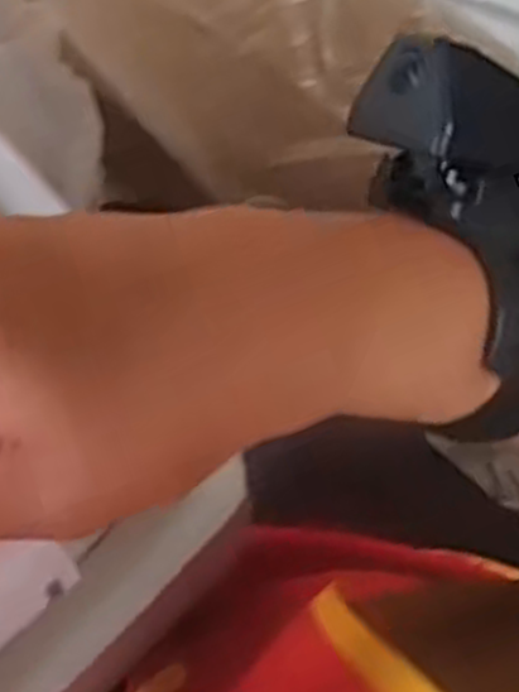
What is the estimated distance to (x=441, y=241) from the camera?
0.240m

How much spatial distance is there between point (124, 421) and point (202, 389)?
17 millimetres

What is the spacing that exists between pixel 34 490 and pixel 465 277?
10.8cm

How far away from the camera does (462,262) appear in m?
0.238

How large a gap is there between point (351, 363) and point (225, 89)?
458mm

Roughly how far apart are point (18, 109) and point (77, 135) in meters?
0.036

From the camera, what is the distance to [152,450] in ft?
0.657

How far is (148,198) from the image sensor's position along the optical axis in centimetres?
68.1

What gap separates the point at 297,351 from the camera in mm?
214

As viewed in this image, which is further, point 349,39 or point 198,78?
point 198,78

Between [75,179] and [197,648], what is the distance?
24.4 cm

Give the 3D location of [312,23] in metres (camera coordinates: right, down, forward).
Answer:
(0.032, -0.191, 0.577)

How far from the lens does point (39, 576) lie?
29.9cm

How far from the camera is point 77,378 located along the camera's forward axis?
0.628ft

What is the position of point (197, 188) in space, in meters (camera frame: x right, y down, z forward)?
(-0.042, -0.108, 0.677)

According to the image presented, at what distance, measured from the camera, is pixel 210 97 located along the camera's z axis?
649 millimetres

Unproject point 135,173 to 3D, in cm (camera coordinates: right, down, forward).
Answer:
(-8.5, -11.8, 67.4)

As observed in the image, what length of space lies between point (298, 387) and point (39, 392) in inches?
2.23

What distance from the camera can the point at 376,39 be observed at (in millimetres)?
562
